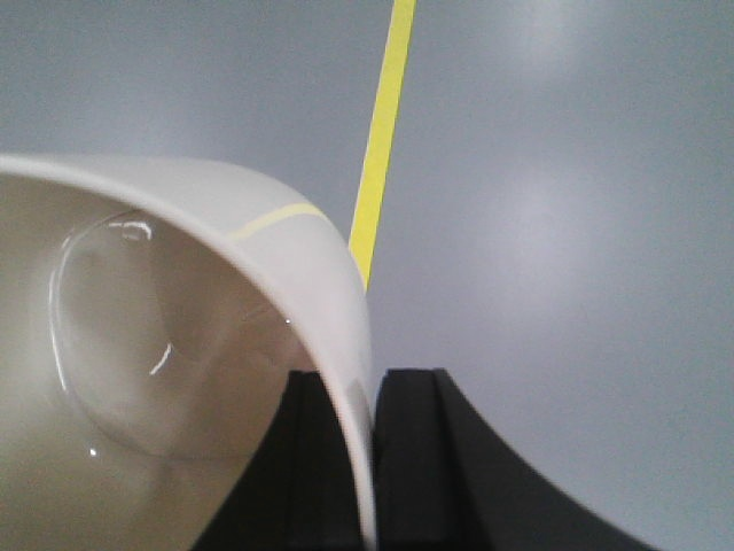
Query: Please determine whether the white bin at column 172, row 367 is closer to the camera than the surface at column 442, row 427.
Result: no
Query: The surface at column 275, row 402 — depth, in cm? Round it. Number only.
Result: 17
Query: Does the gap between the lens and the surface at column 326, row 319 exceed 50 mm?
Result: yes
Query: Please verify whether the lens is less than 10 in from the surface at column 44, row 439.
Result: yes
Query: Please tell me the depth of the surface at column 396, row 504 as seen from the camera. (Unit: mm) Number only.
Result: 78
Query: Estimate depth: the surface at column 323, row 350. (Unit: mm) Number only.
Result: 90
